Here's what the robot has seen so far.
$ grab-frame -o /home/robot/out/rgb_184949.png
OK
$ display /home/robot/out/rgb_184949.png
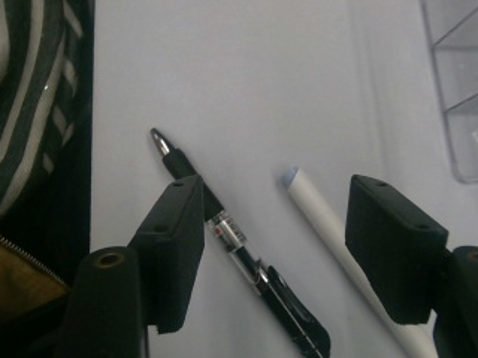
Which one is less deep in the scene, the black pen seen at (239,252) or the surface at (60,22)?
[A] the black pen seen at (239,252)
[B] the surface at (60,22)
A
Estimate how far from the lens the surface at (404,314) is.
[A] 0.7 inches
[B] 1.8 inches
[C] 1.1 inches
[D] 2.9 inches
D
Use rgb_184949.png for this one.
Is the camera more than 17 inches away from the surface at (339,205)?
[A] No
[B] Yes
A
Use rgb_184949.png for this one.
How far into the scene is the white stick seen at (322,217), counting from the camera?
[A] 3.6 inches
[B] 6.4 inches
B
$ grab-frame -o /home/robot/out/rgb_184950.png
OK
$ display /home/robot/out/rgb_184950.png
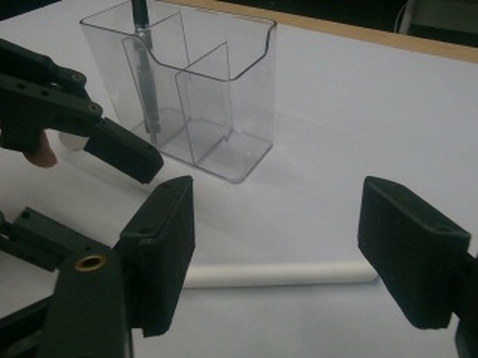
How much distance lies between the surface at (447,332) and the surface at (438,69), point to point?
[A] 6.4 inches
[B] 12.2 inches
B
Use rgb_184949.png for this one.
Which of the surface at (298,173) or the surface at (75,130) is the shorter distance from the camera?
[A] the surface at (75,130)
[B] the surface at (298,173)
B
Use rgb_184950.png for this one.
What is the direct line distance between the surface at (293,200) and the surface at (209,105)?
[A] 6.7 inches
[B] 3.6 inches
B
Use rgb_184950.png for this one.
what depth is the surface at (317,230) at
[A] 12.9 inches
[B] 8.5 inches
B
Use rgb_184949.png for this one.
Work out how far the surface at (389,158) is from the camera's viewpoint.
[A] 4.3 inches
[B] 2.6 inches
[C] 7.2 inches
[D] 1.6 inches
C
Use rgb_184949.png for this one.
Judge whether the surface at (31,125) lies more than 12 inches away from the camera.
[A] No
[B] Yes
A
